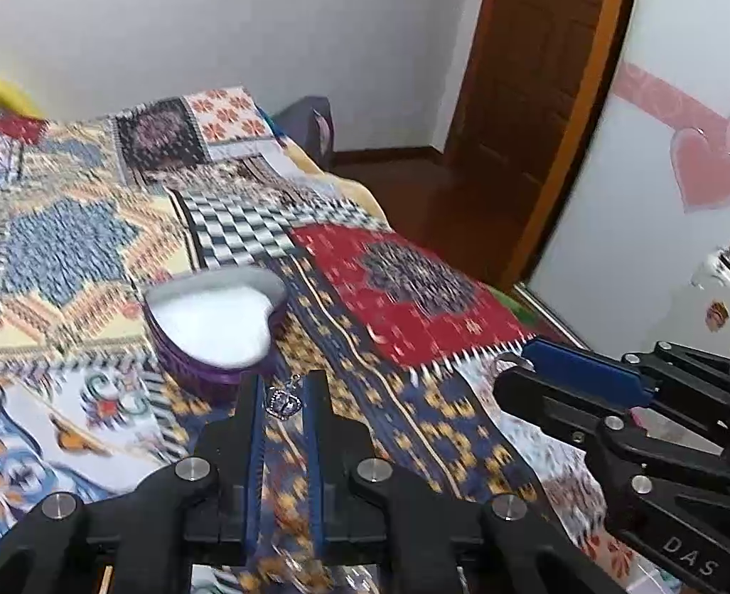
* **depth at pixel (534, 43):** 62.9in
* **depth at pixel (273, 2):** 49.8in
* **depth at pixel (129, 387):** 9.5in
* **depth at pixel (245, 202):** 17.2in
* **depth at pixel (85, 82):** 41.4in
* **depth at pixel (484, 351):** 12.9in
